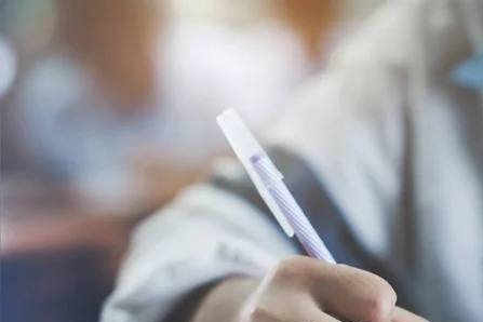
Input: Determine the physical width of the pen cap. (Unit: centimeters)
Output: 1.0 cm
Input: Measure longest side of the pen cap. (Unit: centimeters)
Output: 5.5 cm
